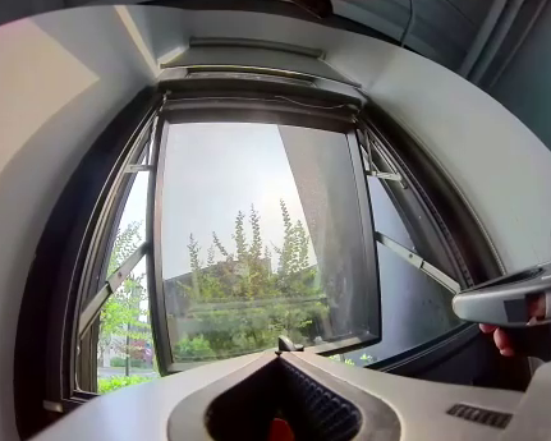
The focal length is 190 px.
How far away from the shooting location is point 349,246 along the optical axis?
626 mm

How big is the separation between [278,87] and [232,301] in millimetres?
674

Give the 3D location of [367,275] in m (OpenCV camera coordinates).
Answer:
(0.309, 0.176, 0.584)

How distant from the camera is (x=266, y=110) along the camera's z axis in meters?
0.617

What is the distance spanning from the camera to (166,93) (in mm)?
517

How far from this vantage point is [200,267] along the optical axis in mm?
490

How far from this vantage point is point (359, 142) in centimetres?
66.9

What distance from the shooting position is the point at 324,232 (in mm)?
612

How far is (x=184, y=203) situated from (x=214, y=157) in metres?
0.167

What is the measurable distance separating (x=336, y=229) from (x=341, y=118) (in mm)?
419

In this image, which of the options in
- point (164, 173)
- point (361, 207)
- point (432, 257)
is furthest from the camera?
point (361, 207)

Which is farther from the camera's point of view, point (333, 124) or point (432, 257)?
point (333, 124)

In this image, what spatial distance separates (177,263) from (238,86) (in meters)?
0.561

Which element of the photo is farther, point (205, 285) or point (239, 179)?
point (239, 179)

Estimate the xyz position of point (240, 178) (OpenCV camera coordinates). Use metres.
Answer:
(-0.103, -0.128, 0.582)

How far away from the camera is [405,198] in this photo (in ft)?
1.595

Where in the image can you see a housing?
(261,72)

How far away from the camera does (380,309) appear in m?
0.524
